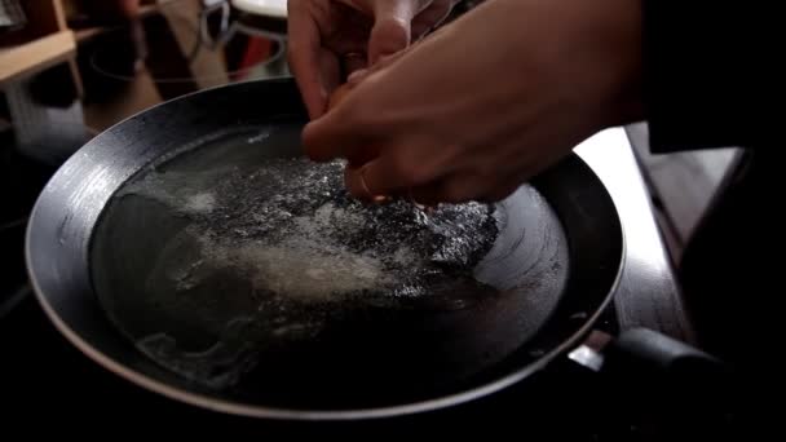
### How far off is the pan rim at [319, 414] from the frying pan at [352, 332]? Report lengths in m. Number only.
0.075

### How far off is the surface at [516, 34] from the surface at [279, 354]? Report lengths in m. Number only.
0.172

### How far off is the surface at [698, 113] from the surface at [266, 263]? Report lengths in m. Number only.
0.214

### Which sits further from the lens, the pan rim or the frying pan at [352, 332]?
frying pan

